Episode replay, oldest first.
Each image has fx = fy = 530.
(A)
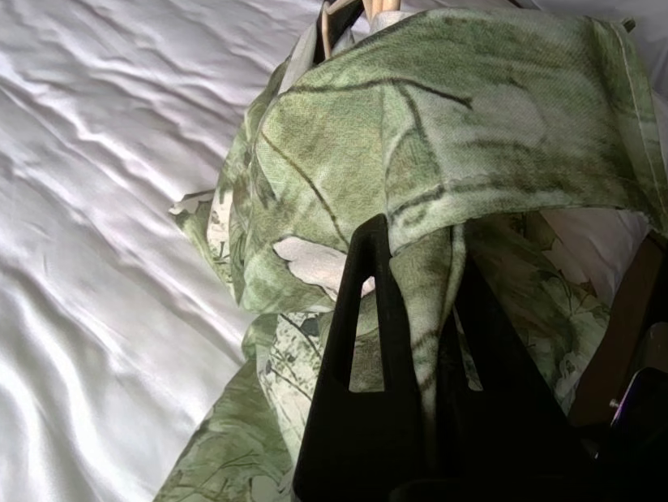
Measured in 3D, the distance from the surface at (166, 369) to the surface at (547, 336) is 0.31 m.
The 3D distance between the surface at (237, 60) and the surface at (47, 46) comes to 0.19 m.
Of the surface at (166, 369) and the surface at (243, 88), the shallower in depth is the surface at (166, 369).
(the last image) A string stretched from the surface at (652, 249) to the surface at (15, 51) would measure 0.69 m.
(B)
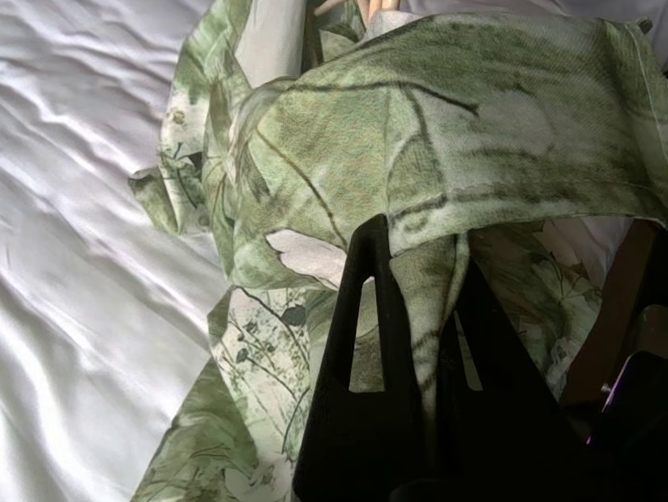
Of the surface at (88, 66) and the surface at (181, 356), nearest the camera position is the surface at (181, 356).
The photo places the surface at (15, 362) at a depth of 0.36 m.
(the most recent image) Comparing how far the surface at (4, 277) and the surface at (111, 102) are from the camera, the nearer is the surface at (4, 277).
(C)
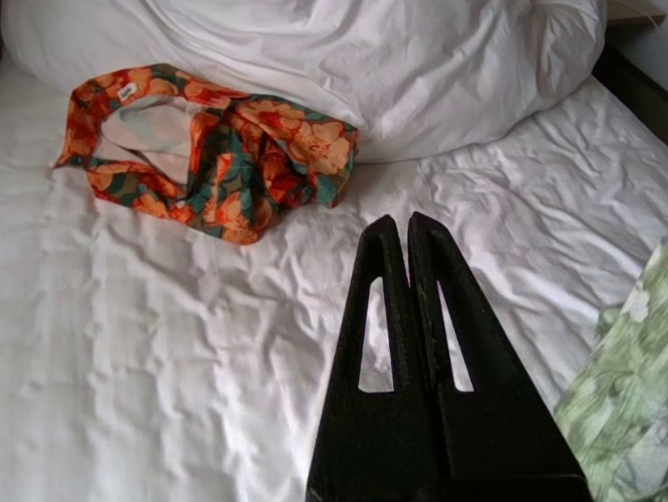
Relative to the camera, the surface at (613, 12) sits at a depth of 1.47 m.
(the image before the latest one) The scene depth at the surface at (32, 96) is 0.47 m.
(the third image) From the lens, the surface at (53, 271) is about 0.69 m away.
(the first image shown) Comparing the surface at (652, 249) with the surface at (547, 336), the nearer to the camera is the surface at (547, 336).
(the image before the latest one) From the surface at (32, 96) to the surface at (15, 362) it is 0.24 m.
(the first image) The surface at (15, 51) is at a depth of 0.53 m.
